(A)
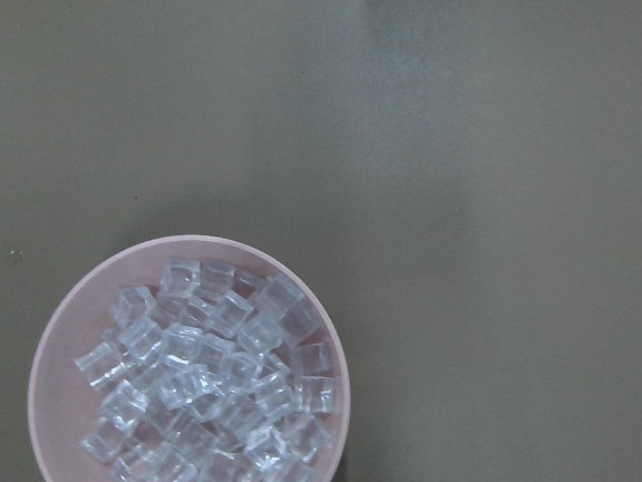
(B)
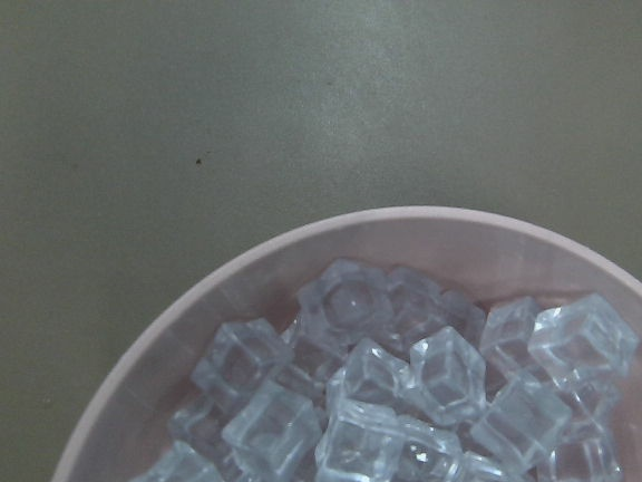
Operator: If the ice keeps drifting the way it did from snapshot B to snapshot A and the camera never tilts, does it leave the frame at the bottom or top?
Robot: Top.
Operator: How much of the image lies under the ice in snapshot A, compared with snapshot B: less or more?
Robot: More.
